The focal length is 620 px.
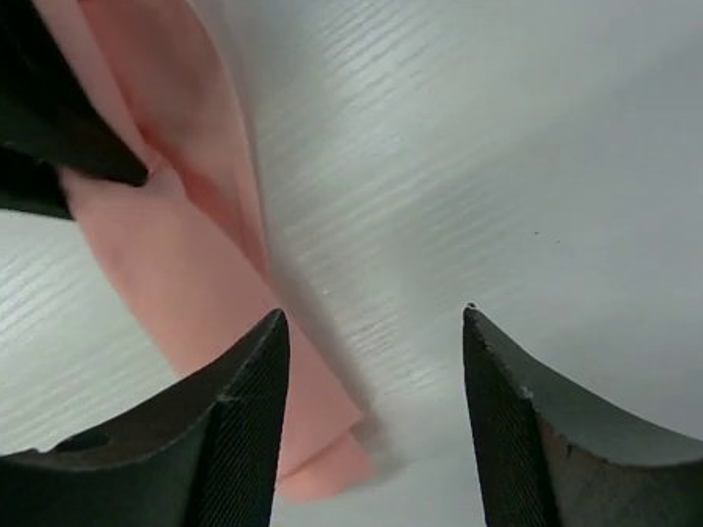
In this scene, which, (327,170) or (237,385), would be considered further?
(327,170)

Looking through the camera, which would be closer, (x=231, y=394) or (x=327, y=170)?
(x=231, y=394)

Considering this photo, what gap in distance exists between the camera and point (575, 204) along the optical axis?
200 millimetres

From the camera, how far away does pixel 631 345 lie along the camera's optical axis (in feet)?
0.655

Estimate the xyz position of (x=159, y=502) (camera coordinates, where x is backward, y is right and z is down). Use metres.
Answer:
(-0.067, -0.020, 0.025)

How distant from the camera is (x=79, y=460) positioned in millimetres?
70

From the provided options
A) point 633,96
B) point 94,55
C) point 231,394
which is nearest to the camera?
point 231,394

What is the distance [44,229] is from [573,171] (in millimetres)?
212

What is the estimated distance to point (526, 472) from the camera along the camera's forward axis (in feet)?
0.287

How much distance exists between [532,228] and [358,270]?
0.063 metres

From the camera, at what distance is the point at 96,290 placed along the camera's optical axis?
10.14 inches

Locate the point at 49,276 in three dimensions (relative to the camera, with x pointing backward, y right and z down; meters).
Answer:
(-0.264, -0.127, 0.005)

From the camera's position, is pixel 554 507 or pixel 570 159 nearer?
pixel 554 507

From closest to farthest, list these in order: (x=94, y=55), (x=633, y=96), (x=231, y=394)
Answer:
(x=231, y=394) < (x=633, y=96) < (x=94, y=55)

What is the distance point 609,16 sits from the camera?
0.191m

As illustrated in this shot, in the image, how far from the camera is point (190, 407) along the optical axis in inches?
3.69

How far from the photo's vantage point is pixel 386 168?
218 mm

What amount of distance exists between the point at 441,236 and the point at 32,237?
17.4 centimetres

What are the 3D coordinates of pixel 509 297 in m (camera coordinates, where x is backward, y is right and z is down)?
(-0.210, 0.054, 0.012)

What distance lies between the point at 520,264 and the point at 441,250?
0.027 m

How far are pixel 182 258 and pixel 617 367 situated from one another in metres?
0.153

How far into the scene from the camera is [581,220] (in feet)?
0.658

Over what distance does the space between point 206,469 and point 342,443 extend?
5.77 inches
